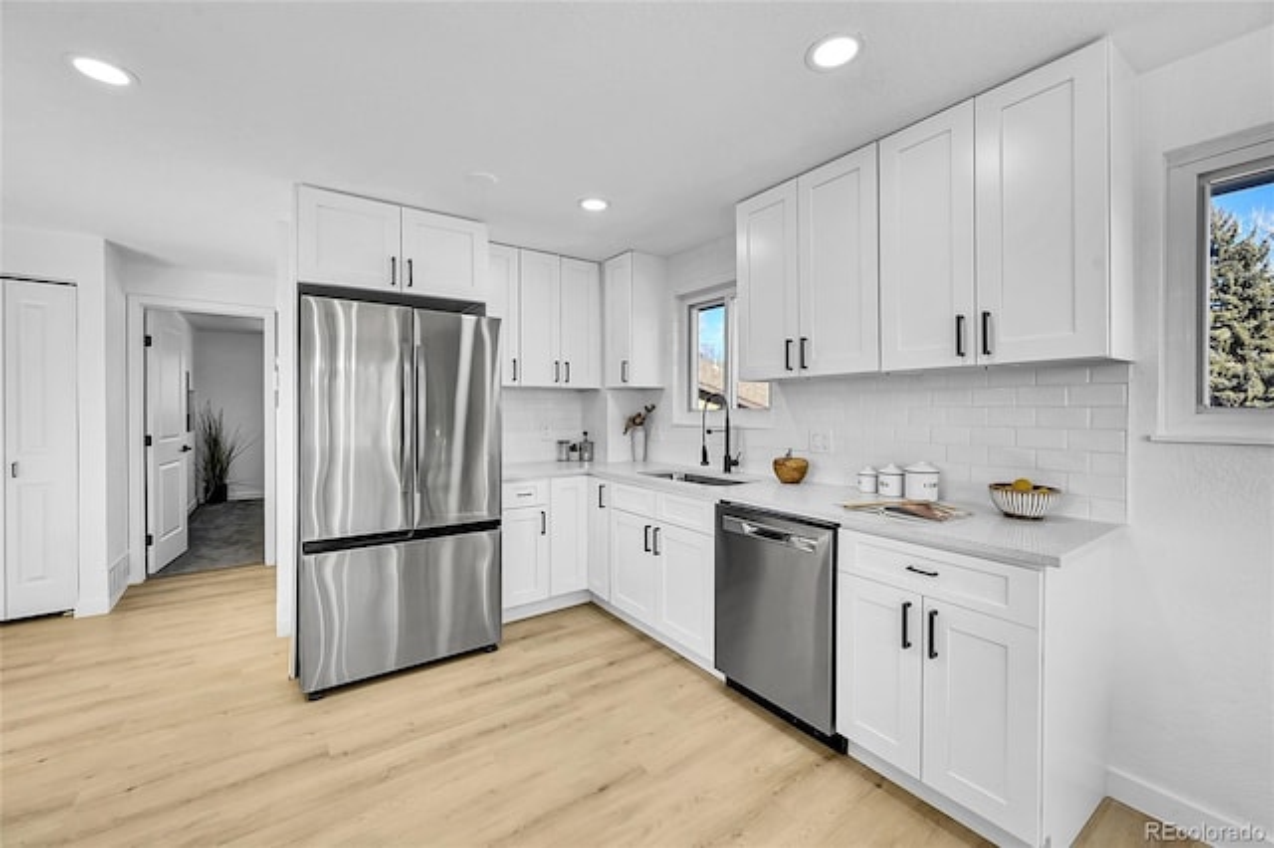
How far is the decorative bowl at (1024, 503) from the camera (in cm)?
200.6
